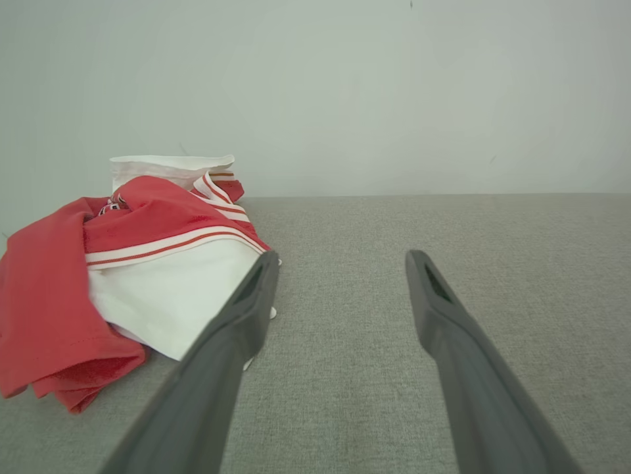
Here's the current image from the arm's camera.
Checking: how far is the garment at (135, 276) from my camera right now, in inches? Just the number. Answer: 9.6
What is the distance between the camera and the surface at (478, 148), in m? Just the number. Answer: 0.556
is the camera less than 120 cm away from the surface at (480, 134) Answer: yes
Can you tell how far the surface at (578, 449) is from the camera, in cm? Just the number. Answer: 16.6
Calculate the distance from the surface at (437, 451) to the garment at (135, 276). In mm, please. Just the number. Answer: 229
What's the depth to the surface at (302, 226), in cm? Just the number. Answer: 37.2
